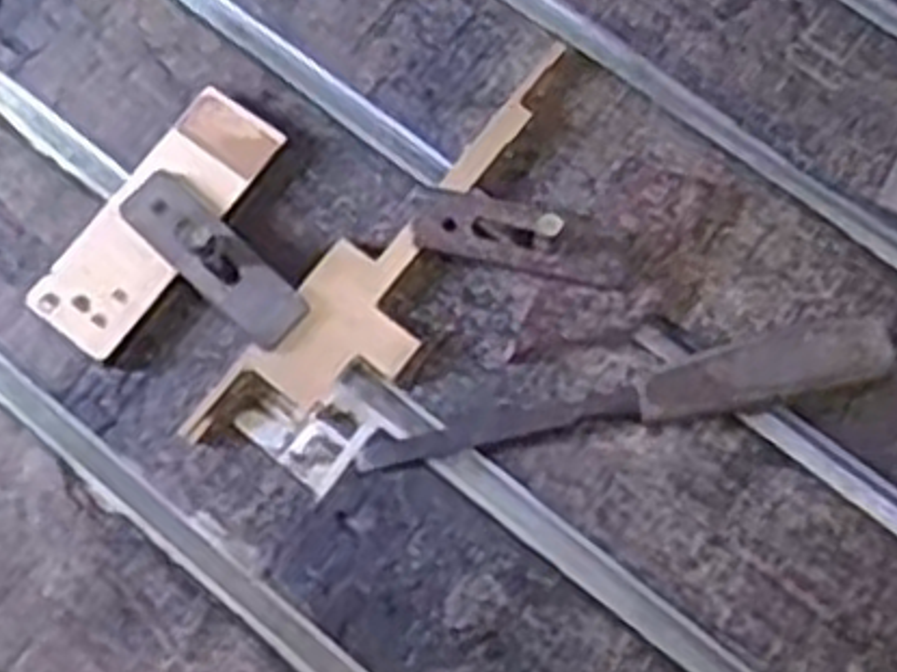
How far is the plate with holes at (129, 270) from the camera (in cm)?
62.7
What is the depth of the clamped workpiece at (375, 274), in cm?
61.6
